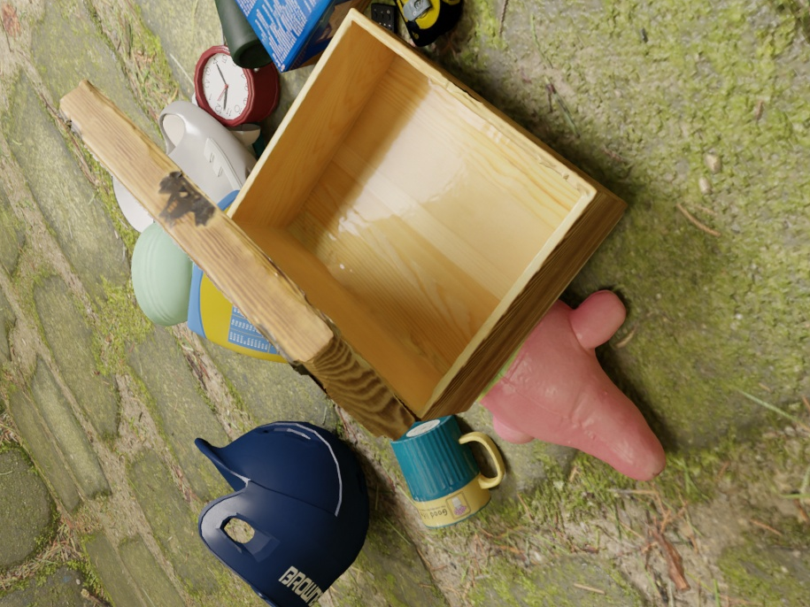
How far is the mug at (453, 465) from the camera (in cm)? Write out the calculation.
Endpoints: (433, 419), (471, 516)
True span: about 11.7 cm
Span in the image = sqrt((471 - 433)^2 + (516 - 419)^2) = 104 px
Focal length: about 810 px
Distance = focal length * true span / span in the image = 810 * 11.7 / 104 = 91.1 cm
